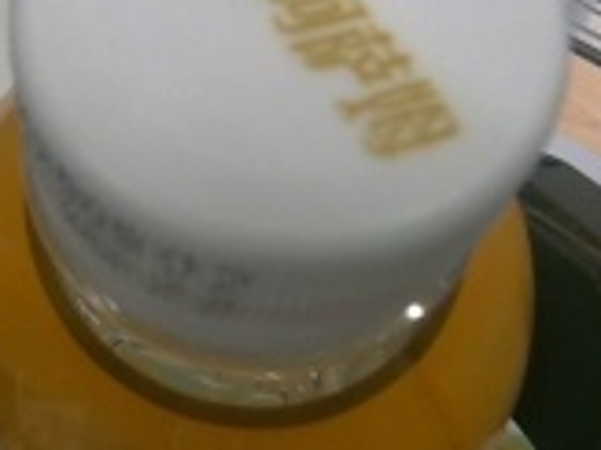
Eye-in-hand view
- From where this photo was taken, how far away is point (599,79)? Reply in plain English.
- Estimated at 424 mm.
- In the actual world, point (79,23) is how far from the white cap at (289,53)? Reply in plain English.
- Somewhere around 13 mm.
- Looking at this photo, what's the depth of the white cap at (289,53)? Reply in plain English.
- Depth: 47 mm.
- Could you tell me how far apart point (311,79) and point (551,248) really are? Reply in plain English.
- roughly 47 mm
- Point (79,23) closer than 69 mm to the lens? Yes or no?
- Yes.
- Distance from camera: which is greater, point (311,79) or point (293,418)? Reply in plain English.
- Point (293,418), it's more distant.
